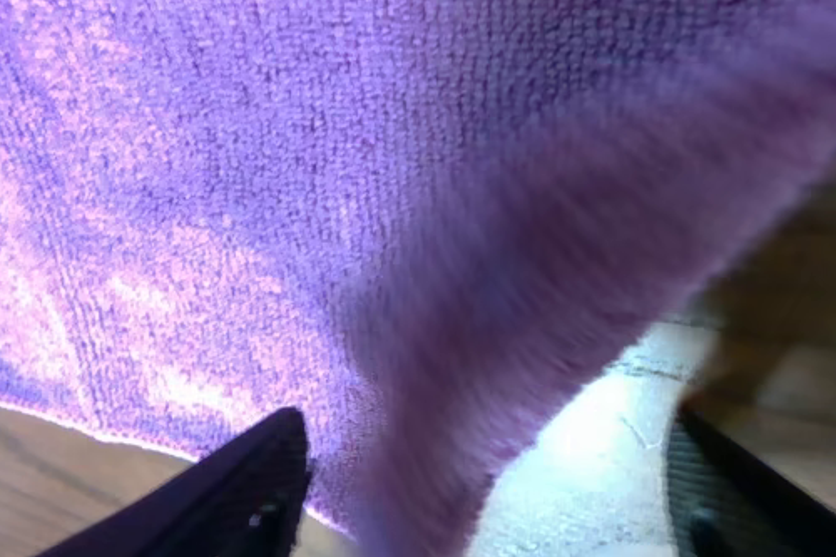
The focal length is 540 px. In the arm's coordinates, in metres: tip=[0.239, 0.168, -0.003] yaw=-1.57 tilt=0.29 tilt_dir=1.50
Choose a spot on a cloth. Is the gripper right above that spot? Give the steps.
Cloth: pixel (353, 183)
Spot straight below the gripper: (502, 410)
Gap right in the image ≈ -0.028 m
Gap up in the image ≈ 0.043 m
Image right, in the arm's axes = (cos(yaw), sin(yaw)) = (cos(-1.57), sin(-1.57)) = (0.001, -1.000)
Image up, in the arm's axes = (-sin(yaw), cos(yaw)) = (1.000, 0.001)
Move = gap right × image right + gap up × image up = -0.028 × (0.001, -1.000) + 0.043 × (1.000, 0.001) = (0.043, 0.028) m
New position = tip + move = (0.239, 0.168) + (0.043, 0.028) = (0.282, 0.196) m
Length of the move = √(0.043² + 0.028²) = 0.051 m
Lined up (within 0.02 m)? 0.051 ≥ 0.02, so no
